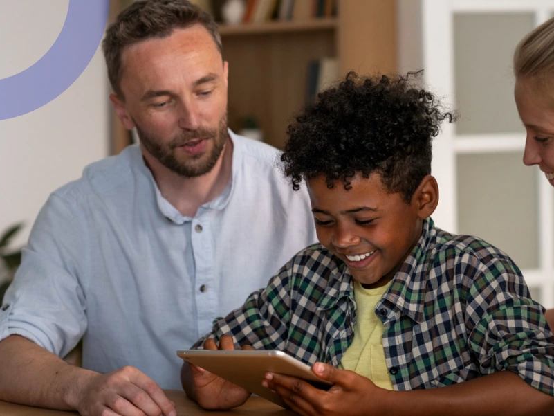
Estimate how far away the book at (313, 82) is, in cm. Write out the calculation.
Edge pixels: (313, 59), (310, 102)
Physical size ~ 18.2 cm
Size in the image = sqrt((313 - 310)**2 + (102 - 59)**2) = 43 px
Focal length ~ 760 px
Depth = focal length * physical size / size in the image = 760 * 18.2 / 43 = 321.7 cm
